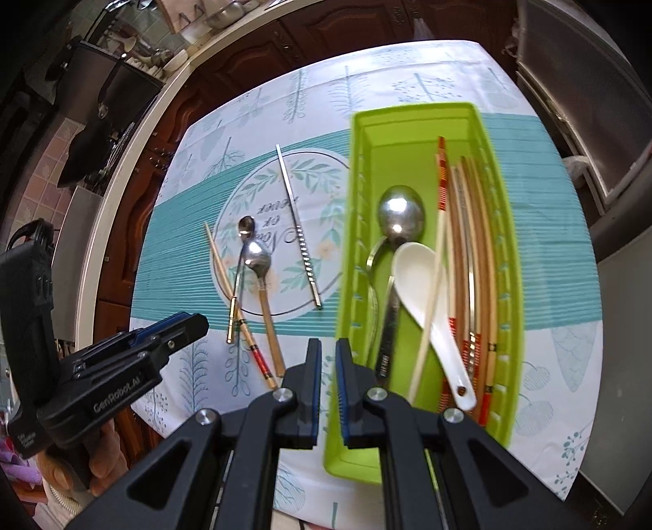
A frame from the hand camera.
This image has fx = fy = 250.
The range from the camera to the spot at pixel 210,106 is 25.9 in.
Measured from the camera, the spot at pixel 151,140 is 18.6 in away.
Looking through the camera, the spot at pixel 369,198 is about 8.3 in away.
In this image, the depth of the spot at pixel 323,208 is roughly 9.5 in.
The spot at pixel 467,300 lies at roughly 6.3 in from the camera.
